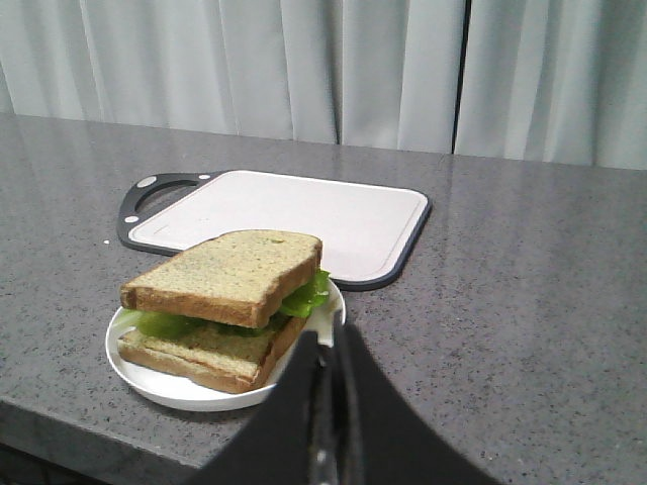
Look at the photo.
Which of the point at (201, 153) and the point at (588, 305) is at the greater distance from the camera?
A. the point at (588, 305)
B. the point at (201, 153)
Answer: B
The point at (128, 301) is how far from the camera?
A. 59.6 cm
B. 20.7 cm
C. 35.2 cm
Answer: C
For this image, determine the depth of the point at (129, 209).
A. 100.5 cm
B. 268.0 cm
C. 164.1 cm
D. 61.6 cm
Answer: D
